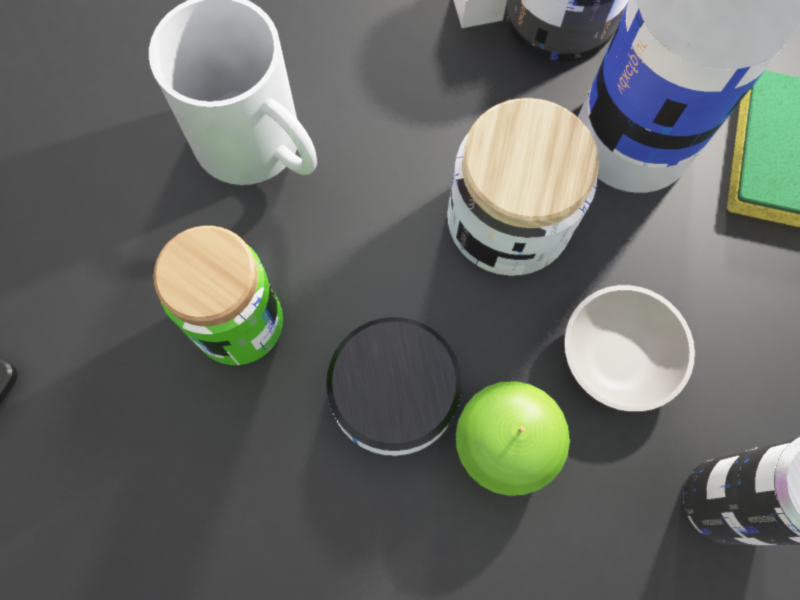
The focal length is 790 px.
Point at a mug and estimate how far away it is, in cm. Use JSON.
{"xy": [226, 68], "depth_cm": 55.7}
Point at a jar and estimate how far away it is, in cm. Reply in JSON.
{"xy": [521, 185], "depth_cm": 46.4}
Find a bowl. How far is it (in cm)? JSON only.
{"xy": [629, 348], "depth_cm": 53.0}
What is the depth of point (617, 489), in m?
0.507
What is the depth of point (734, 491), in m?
0.426
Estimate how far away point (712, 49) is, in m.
0.407
